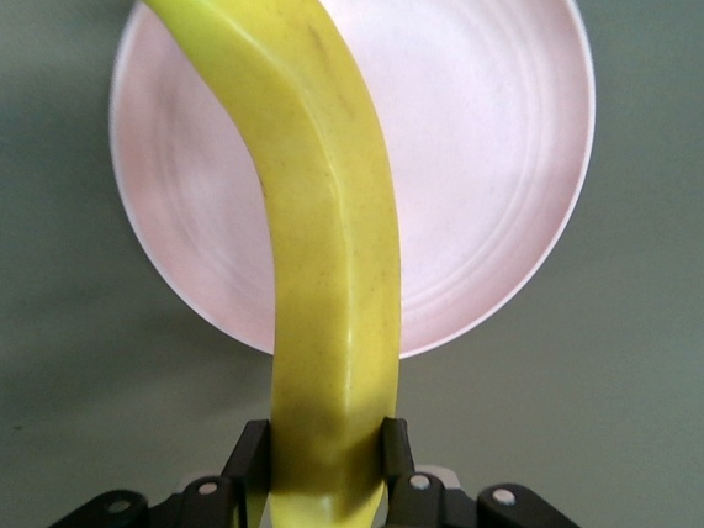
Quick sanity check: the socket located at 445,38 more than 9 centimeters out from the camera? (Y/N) no socket visible
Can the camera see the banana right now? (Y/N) Y
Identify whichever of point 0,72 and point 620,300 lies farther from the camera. point 620,300
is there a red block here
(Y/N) N
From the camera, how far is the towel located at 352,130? can't see any towel
